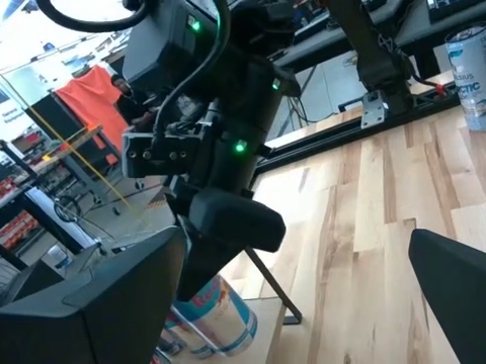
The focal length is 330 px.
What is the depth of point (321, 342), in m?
0.374
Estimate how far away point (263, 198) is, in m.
0.719
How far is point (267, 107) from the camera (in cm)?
27.1
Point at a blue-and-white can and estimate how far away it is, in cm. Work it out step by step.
Pixel: (217, 312)
Endpoints: (200, 335), (239, 296)
Size in pixels = √((239 - 200)² + (335 - 296)²) = 55 px
Real size ≈ 4.8 cm
Distance = focal length × real size / size in pixels = 330 × 4.8 / 55 = 28.8 cm
